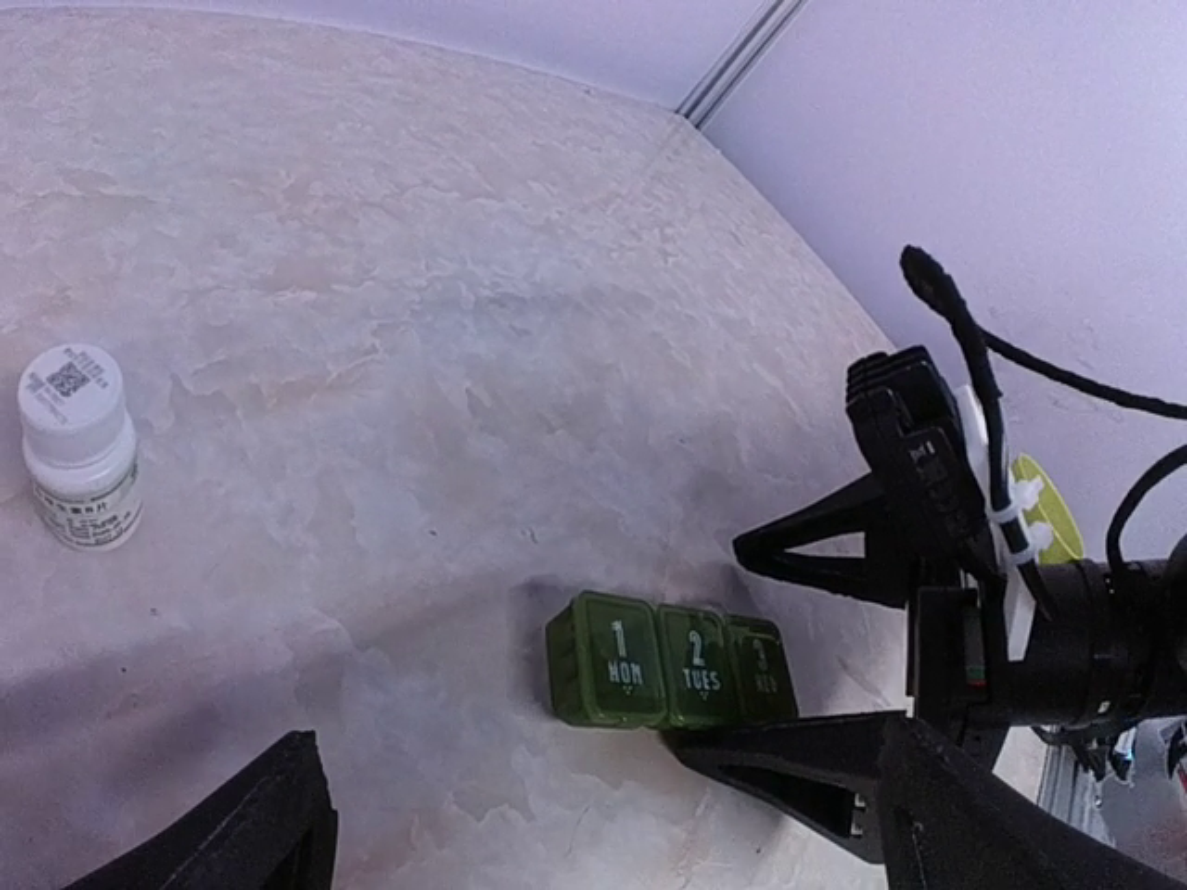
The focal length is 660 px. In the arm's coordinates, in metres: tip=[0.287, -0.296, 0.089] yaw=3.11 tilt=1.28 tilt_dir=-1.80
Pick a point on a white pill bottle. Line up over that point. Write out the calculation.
White pill bottle: at (80, 434)
Where the gripper would land: (431, 833)
Offset right in the picture ~ -0.106 m
Offset up in the picture ~ 0.048 m
Picture right, in the arm's axes = (cos(yaw), sin(yaw)) = (cos(3.11), sin(3.11)) = (-1.000, 0.032)
Picture up, in the arm's axes = (-sin(yaw), cos(yaw)) = (-0.032, -1.000)
Move = offset right * picture right + offset up * picture up = -0.106 * (-1.000, 0.032) + 0.048 * (-0.032, -1.000) = (0.104, -0.051) m
Target = tip + move = (0.287, -0.296) + (0.104, -0.051) = (0.391, -0.347) m
Distance to move = sqrt(0.104**2 + (-0.051)**2) = 0.116 m
Lined up before moving (within 0.02 m)? 0.116 >= 0.02, so no
